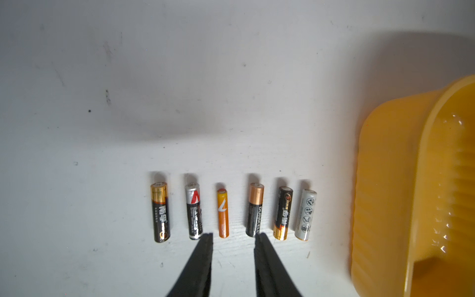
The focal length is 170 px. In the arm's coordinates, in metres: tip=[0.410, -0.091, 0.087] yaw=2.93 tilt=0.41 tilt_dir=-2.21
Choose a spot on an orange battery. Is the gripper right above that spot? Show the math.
Orange battery: at (222, 213)
Spot straight below the gripper: (223, 195)
Offset right in the image: about -0.001 m
Offset up in the image: about -0.016 m
Image right, in the arm's axes = (cos(yaw), sin(yaw)) = (cos(2.93), sin(2.93)) = (-0.978, 0.210)
Image up, in the arm's axes = (-sin(yaw), cos(yaw)) = (-0.210, -0.978)
Move = offset right * image right + offset up * image up = -0.001 * (-0.978, 0.210) + (-0.016) * (-0.210, -0.978) = (0.004, 0.015) m
New position = tip + move = (0.410, -0.091) + (0.004, 0.015) = (0.414, -0.076) m
Length of the move = sqrt(0.004^2 + 0.015^2) = 0.016 m
Lined up (within 0.02 m)? 0.016 < 0.02, so yes
